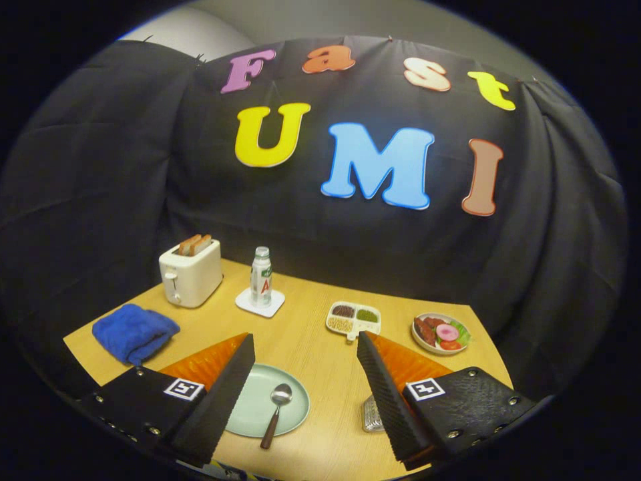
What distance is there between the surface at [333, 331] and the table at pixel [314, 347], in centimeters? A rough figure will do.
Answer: 9 cm
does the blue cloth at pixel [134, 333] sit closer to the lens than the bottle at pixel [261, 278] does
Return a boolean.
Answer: True
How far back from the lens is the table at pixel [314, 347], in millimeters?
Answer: 468 mm
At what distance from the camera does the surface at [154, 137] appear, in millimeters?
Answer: 621 mm
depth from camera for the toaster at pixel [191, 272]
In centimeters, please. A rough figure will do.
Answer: 51 cm
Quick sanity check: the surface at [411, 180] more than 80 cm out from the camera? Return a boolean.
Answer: False
